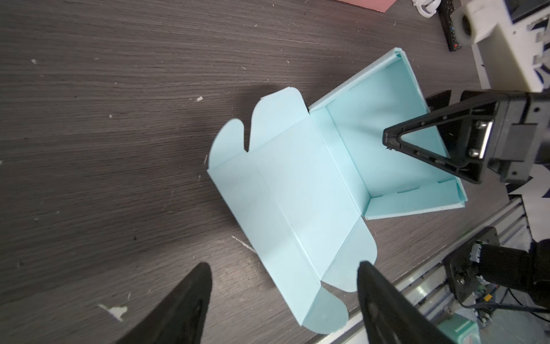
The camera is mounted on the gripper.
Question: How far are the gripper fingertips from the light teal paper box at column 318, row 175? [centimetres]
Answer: 15

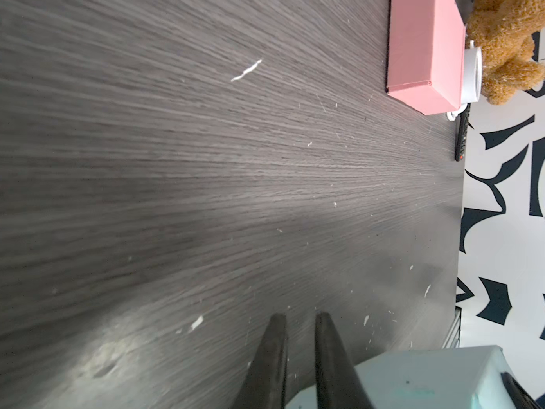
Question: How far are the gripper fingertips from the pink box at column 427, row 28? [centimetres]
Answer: 26

